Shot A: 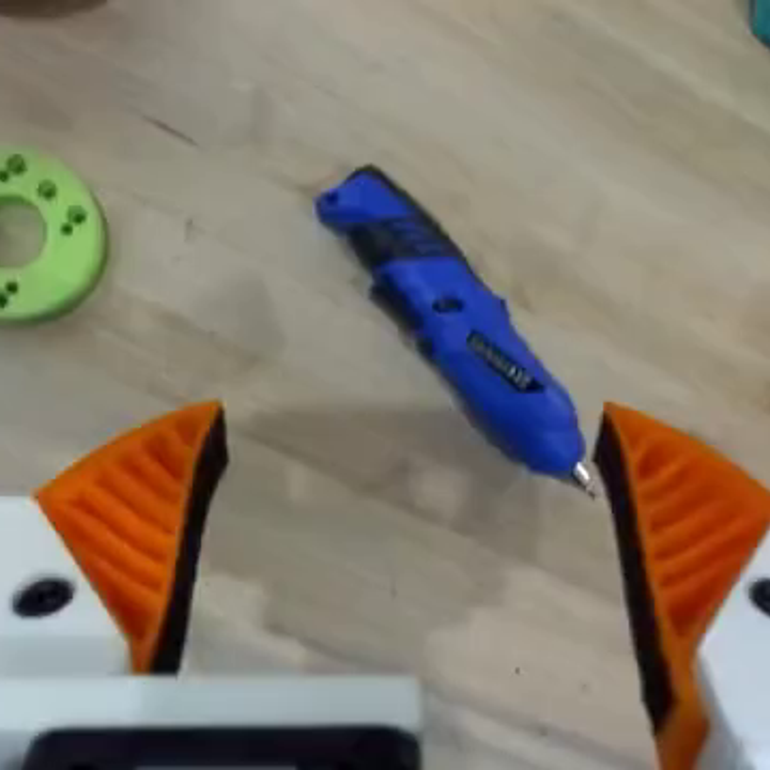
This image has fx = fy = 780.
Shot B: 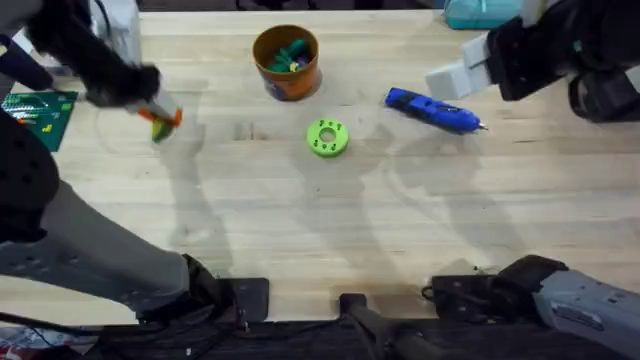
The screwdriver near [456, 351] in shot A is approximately 5.3 cm in width.
